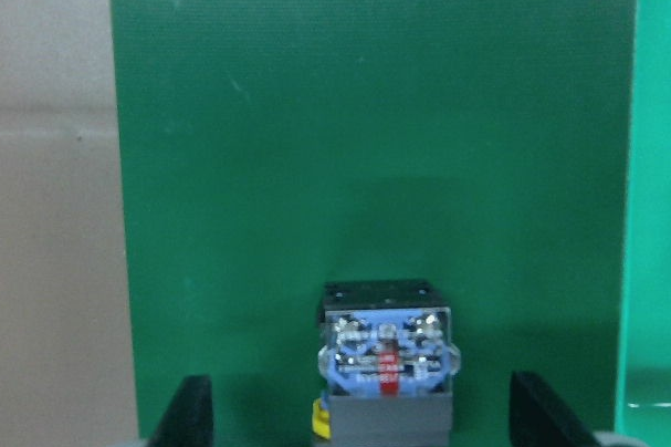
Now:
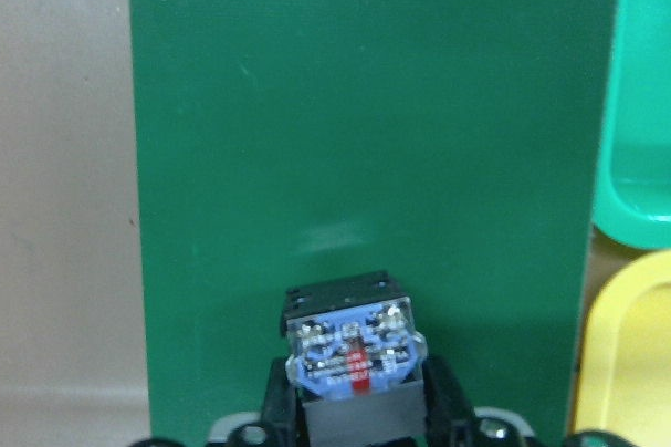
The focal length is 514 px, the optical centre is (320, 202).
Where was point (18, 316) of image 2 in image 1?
out of view
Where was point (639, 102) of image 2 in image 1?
[650, 330]
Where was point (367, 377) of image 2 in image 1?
moved
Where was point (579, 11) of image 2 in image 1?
[584, 337]
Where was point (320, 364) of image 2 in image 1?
moved
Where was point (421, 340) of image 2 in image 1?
moved
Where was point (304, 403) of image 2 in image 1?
moved
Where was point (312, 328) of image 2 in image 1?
moved
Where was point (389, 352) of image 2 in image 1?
moved
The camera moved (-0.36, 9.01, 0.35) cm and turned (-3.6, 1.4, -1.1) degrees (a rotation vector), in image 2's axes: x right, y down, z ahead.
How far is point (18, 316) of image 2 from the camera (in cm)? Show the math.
In image 1: out of view, so can't triangulate
Estimated depth ≈ 24.8 cm
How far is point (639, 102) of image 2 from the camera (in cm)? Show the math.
In image 1: (650, 330)
Lens distortion: small
Without the rotation = (650, 330) rotated by (3.6, -1.4, 1.1) degrees = (626, 301)
Parallax in y = 301 - 102 = 199 px
Pixels from centre = 301 - 202 = 99 px
Depth = (focal length · move down - pixels from centre · move ahead) / parallax = (514 · 9.01 - 99 · 0.35) / 199 = (4631.14 - 34.65) / 199 = 4596.49 / 199 = 23.1 cm
